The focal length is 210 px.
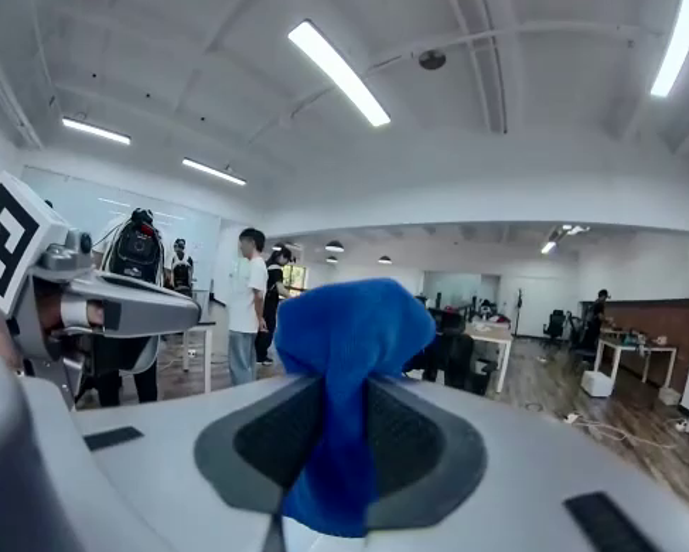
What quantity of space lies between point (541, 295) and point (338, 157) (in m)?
5.254

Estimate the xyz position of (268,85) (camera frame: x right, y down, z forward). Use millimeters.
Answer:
(-1102, -2687, 2298)

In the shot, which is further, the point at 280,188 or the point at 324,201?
the point at 280,188

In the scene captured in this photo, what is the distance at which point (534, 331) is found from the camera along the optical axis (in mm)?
3735

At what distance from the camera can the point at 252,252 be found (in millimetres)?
1788

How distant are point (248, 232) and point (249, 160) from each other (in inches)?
121.56

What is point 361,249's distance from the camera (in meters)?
5.789

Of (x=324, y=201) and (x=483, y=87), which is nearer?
(x=483, y=87)

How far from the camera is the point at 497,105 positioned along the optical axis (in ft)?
5.958

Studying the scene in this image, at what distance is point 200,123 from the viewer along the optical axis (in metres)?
2.925

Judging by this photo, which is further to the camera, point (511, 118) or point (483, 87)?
point (511, 118)

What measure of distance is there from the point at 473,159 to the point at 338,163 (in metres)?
2.402

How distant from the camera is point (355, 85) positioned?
1400 millimetres

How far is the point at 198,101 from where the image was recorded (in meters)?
2.450

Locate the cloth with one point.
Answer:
[348,329]

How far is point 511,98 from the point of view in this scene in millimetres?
1540

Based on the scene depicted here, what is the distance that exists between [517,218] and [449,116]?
5.471ft

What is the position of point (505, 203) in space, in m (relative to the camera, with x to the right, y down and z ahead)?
(1.949, -0.866, 2.118)
